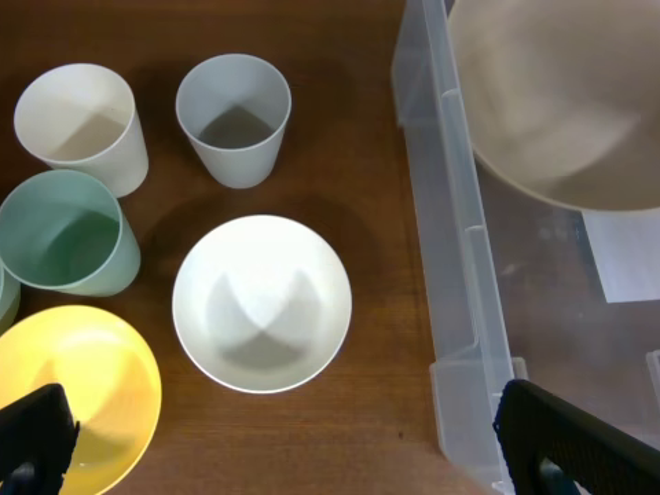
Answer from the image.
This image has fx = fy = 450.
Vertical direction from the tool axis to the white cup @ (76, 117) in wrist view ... up
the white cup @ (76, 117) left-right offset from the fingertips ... left by 6 inches
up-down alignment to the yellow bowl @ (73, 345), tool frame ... down by 5 inches
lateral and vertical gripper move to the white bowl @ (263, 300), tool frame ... left by 1 inch, down by 5 inches
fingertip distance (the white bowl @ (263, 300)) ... 10 inches
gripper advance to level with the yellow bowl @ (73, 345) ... 7 inches
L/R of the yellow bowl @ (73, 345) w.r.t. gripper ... left
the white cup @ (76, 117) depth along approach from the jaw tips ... 11 inches
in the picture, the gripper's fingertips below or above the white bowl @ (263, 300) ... below
